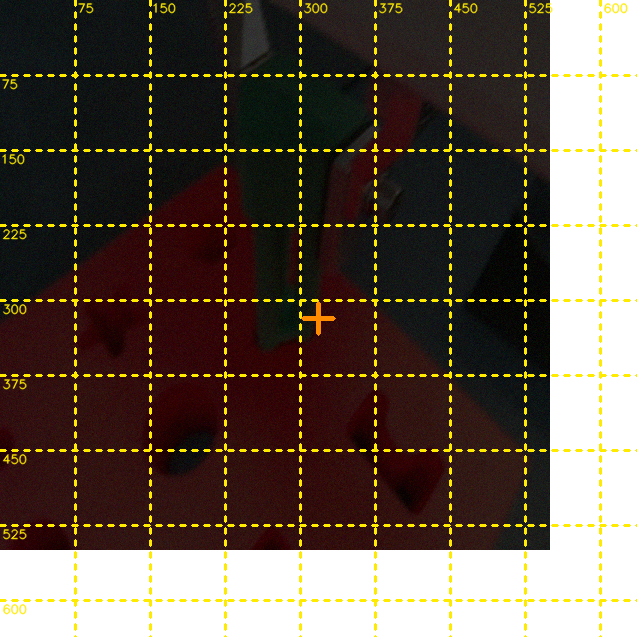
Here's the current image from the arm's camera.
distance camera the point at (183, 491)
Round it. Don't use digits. sixteen centimetres
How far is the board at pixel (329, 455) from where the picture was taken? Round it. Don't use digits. seventeen centimetres
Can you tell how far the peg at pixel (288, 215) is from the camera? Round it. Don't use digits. thirteen centimetres
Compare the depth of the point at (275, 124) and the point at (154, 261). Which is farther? the point at (154, 261)
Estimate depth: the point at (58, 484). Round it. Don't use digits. sixteen centimetres
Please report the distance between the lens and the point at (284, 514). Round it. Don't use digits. fifteen centimetres
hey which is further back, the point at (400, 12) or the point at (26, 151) the point at (26, 151)
